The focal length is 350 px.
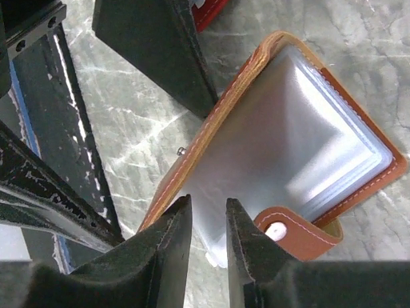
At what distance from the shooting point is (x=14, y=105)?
287mm

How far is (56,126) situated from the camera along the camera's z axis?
0.270m

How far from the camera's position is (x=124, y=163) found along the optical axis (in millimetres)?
239

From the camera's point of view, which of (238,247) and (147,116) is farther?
(147,116)

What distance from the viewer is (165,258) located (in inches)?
3.32

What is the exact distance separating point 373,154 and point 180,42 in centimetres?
9.6

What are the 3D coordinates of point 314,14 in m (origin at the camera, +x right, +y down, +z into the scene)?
(0.050, -0.063, 0.157)

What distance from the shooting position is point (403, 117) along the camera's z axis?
0.143 meters

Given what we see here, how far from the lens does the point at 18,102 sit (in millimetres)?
286

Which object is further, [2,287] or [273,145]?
[273,145]

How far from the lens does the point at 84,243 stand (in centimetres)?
13.7

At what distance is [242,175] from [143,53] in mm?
78

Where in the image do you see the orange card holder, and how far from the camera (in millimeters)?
(291,140), 142 millimeters

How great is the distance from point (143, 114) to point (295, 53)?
4.61 inches

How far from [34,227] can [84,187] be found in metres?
0.133

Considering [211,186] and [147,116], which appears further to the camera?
[147,116]

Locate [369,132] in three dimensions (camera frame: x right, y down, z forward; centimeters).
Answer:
(6.7, -0.9, 13.8)

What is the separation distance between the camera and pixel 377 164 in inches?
5.59
